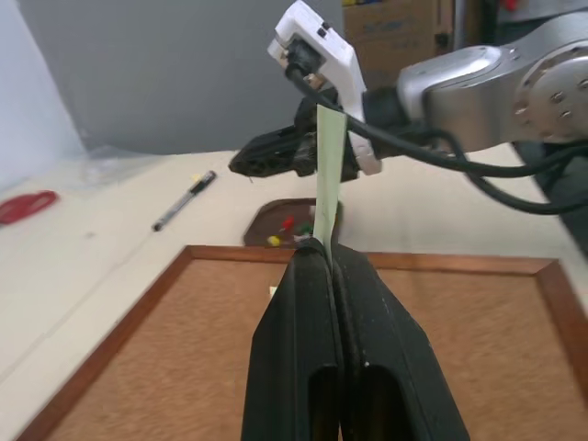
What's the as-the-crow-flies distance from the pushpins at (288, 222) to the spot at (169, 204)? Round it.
20 centimeters.
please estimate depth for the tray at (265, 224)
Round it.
35 centimeters.
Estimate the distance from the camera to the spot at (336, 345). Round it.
6 centimeters.
